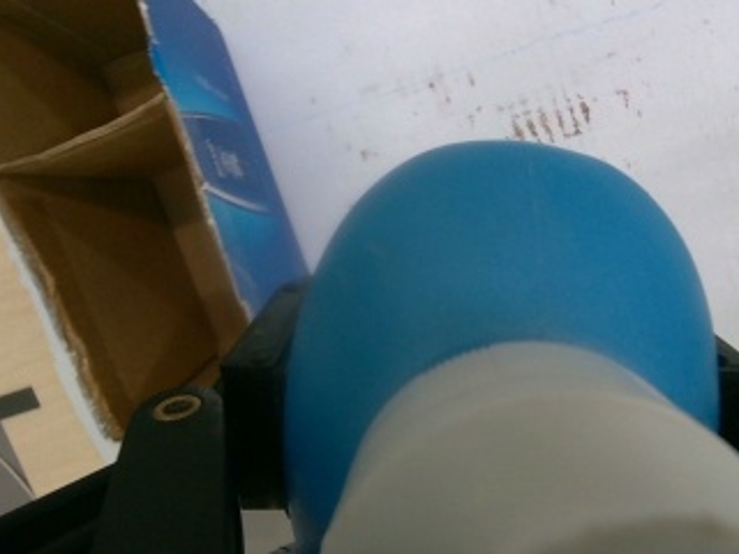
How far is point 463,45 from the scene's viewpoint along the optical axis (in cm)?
40.0

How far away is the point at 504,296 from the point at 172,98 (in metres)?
0.23

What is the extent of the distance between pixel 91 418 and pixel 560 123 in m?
0.49

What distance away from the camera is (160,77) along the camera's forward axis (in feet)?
0.83

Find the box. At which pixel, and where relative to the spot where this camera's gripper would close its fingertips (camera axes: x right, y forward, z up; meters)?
(95,231), offset (-0.191, 0.219, 0.036)

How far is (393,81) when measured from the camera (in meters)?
0.41

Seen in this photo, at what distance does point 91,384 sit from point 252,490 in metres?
0.23

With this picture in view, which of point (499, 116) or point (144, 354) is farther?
point (499, 116)

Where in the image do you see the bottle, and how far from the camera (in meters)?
[502, 266], 0.081 meters

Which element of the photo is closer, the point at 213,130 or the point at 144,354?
the point at 213,130

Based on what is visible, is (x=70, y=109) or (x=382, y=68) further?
(x=382, y=68)

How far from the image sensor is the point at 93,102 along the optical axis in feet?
1.26

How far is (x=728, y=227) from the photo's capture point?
41.6 centimetres

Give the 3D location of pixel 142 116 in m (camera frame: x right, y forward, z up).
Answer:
(-0.111, 0.256, 0.079)

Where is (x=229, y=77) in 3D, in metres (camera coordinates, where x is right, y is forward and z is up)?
(-0.105, 0.389, 0.151)

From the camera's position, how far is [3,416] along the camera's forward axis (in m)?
0.49

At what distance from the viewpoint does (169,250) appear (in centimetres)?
41.6

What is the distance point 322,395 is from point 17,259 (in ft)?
1.58

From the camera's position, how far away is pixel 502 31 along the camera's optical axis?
39.8 centimetres
